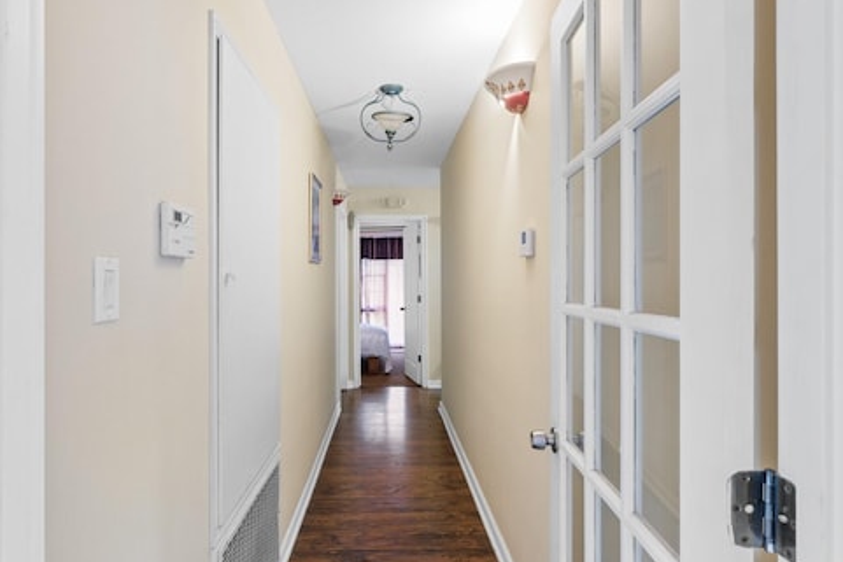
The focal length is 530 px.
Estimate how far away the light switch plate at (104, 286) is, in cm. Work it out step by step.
Opposite edges: (106, 257), (106, 322)
Physical span ≈ 11.1 cm
Apparent span = 322 - 257 = 65 px
Distance = focal length · physical span / apparent span = 530 · 11.1 / 65 = 90.5 cm
